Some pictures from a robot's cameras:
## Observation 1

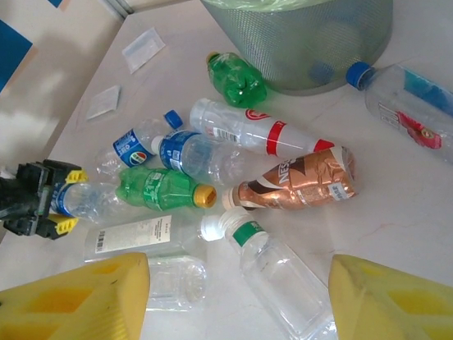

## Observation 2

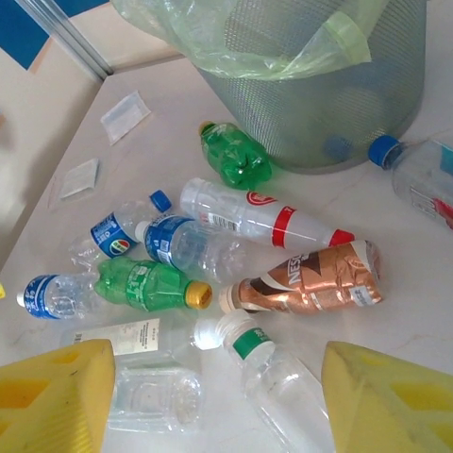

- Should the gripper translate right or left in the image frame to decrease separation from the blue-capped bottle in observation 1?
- right
